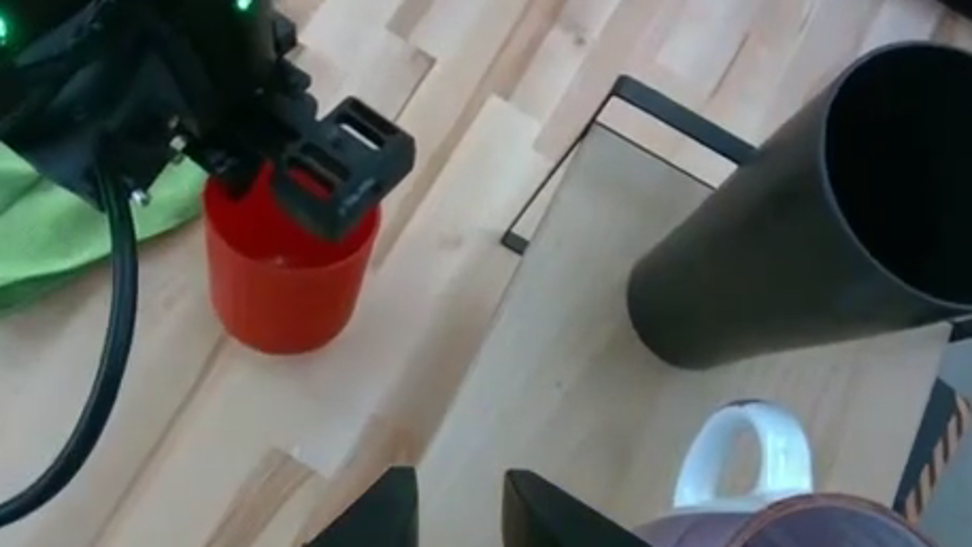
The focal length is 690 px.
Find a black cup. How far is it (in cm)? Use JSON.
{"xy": [887, 224], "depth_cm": 22.9}
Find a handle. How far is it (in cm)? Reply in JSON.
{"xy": [783, 441], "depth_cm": 21.2}
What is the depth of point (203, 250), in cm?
43.4
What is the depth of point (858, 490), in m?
0.303
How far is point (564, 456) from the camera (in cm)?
28.9
